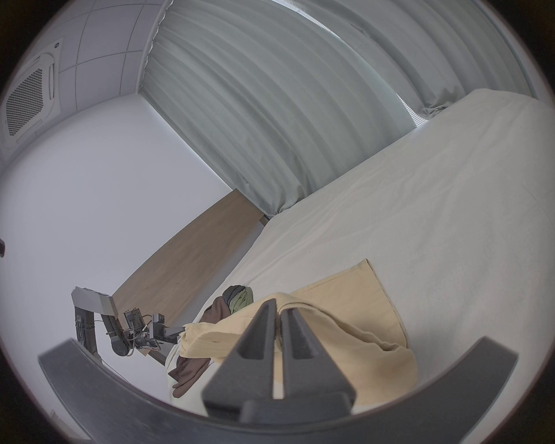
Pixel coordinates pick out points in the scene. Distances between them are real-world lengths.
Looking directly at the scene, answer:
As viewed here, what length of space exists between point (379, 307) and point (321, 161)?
1.01 meters

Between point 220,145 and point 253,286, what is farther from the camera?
point 220,145

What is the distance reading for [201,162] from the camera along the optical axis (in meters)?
1.41

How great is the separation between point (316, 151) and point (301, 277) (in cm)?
88.9

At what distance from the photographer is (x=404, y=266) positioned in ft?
0.70

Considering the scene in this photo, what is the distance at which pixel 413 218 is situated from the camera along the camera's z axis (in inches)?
10.47

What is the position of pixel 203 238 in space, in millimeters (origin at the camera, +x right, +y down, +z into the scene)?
(-566, 123, 1077)

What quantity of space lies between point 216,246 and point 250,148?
2.760 feet

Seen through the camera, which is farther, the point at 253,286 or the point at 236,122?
the point at 236,122

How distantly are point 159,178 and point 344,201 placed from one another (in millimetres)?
1436

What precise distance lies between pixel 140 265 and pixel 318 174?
4.600 ft

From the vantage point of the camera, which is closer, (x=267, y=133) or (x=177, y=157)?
(x=267, y=133)

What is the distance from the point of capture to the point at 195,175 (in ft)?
4.32

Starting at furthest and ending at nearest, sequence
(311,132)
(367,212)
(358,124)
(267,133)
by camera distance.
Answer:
(267,133) → (311,132) → (358,124) → (367,212)

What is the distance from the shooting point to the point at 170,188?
3.643 feet

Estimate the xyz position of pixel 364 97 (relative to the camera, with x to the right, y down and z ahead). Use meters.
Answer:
(0.514, -0.730, 0.636)

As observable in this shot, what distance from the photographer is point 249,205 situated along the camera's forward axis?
57.82 inches

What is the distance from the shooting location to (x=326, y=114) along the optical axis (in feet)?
2.61

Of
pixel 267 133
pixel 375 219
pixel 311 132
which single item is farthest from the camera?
pixel 267 133

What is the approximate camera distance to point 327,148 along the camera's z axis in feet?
3.06

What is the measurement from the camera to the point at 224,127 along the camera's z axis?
1119mm

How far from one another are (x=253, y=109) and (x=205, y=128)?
52.2 centimetres

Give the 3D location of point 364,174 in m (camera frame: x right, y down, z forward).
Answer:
(0.449, -0.249, 0.683)
